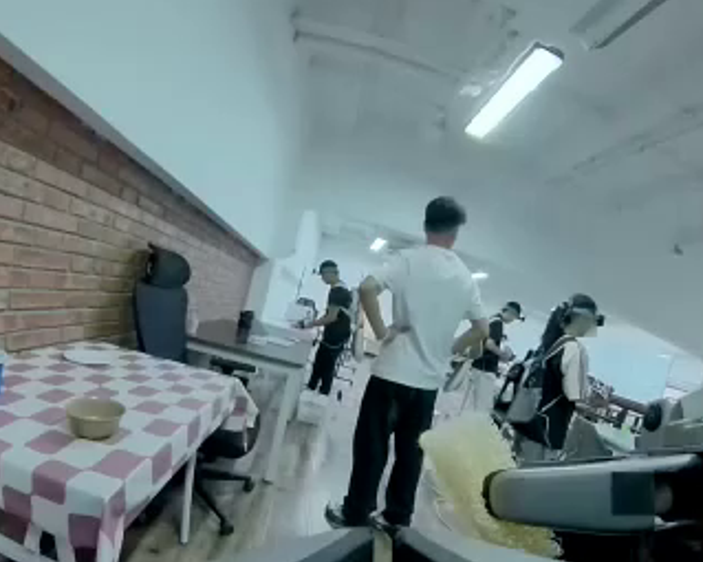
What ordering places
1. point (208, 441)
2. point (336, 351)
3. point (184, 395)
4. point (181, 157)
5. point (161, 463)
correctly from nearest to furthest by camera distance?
point (161, 463) < point (184, 395) < point (208, 441) < point (181, 157) < point (336, 351)

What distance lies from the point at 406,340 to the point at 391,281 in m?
0.298

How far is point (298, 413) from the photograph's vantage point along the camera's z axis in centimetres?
323.2

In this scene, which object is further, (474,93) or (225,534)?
(474,93)

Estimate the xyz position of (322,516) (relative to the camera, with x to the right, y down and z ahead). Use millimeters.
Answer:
(-189, 1305, 1571)

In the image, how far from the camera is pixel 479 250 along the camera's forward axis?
4057 mm

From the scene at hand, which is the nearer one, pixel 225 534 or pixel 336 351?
pixel 225 534

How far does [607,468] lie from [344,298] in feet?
11.799

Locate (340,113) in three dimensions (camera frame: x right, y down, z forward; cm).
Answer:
(-13.6, -182.1, 363.2)

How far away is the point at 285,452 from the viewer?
2.291 meters

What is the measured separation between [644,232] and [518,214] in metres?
1.960

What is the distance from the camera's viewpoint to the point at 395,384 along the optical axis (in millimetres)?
1550

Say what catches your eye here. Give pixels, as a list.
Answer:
- bowl (95,417)

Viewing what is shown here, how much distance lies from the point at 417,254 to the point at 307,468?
1654mm

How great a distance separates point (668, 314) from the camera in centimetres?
368.2

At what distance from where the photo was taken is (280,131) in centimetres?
275.3

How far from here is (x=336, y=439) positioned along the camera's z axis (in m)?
2.815

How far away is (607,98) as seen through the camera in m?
2.274
